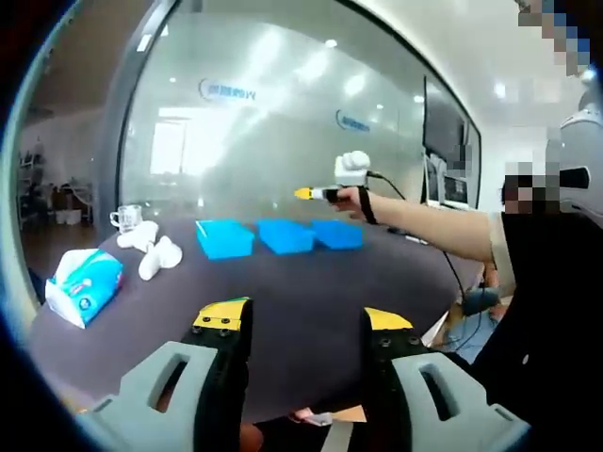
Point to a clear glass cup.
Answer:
[129, 217]

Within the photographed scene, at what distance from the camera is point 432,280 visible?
0.398m

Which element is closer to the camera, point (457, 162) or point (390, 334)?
point (390, 334)

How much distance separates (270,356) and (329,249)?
16.87 inches

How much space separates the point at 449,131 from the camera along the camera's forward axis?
31.72 inches

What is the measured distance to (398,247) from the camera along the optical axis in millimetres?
668

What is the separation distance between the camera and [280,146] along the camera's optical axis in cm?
79.2

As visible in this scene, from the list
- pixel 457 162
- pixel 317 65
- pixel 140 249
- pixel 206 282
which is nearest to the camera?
pixel 206 282

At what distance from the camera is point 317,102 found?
2.682 feet

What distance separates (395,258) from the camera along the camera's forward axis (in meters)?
0.543

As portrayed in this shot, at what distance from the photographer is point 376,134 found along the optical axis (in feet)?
3.381

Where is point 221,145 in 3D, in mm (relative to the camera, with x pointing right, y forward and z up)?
(-328, 680, 283)

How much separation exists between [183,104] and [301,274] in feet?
2.434

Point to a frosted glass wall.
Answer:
(283, 113)

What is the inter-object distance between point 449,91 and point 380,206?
2.307 m

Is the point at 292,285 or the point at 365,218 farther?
the point at 365,218

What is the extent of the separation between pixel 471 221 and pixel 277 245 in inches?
17.40

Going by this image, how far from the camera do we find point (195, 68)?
536 mm

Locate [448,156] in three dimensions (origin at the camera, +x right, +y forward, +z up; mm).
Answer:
(760, 839, 335)

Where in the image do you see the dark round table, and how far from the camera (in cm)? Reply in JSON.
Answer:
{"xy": [311, 301], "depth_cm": 30.4}
